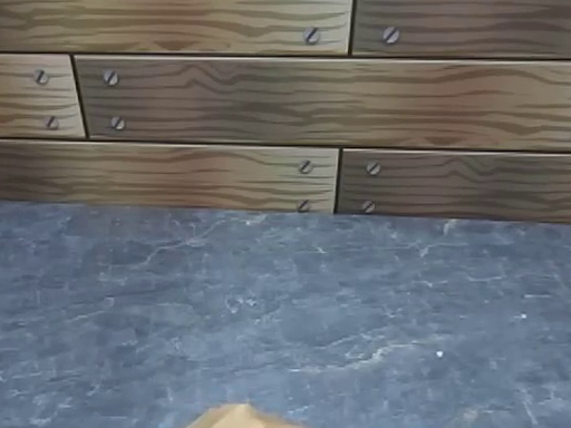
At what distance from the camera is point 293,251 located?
820 mm

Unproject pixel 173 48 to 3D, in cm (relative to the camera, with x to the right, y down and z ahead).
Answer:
(-14.1, -20.8, 76.1)

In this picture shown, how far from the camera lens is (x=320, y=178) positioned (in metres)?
0.87

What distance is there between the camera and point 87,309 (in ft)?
2.36

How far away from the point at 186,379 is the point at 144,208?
33.0 cm

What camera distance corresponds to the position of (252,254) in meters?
0.81

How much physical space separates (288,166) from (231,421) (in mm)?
464

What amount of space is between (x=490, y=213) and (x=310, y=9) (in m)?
0.39

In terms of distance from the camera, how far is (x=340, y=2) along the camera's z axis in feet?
2.38

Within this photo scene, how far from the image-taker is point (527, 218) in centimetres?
90.4

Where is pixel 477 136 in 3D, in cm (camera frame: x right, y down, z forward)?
(25.3, -10.2, 82.8)

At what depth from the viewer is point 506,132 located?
820 millimetres

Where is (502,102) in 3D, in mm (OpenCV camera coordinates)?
(274, -140, 798)

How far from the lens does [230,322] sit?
2.328 feet

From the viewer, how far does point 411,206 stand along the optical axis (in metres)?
0.89
